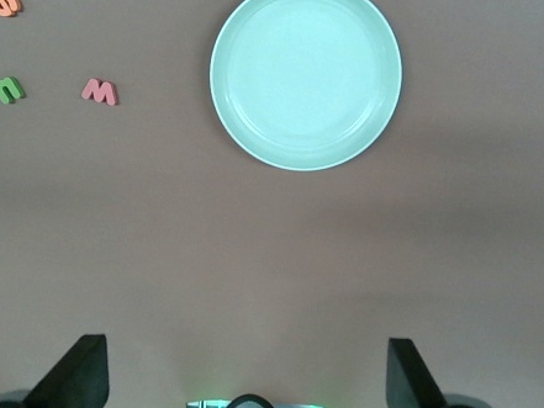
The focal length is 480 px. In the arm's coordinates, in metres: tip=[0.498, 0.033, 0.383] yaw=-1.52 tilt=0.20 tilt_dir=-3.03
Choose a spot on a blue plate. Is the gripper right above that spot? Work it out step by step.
Blue plate: pixel (306, 57)
Spot straight below the gripper: (264, 121)
Gap right in the image ~ 0.046 m
Gap up in the image ~ 0.069 m
Image right, in the arm's axes = (cos(yaw), sin(yaw)) = (cos(-1.52), sin(-1.52)) = (0.051, -0.999)
Image up, in the arm's axes = (-sin(yaw), cos(yaw)) = (0.999, 0.051)
Move = gap right * image right + gap up * image up = 0.046 * (0.051, -0.999) + 0.069 * (0.999, 0.051) = (0.071, -0.042) m
Target = tip + move = (0.498, 0.033) + (0.071, -0.042) = (0.569, -0.009) m
Length of the move = sqrt(0.071**2 + (-0.042)**2) = 0.082 m
Lined up (within 0.02 m)? 0.082 >= 0.02, so no
